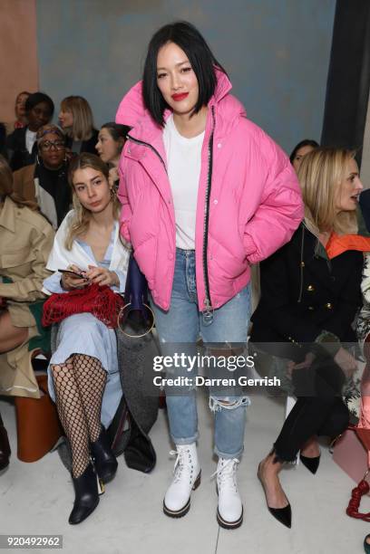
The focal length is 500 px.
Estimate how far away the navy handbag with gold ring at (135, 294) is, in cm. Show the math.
Opposite edges: (132, 251), (131, 337)
Physical span ≈ 31.8 cm
Span in pixels = √((132 − 131)² + (337 − 251)²) = 86 px
Depth = focal length × physical span ÷ span in pixels = 500 × 31.8 ÷ 86 = 184.9 cm
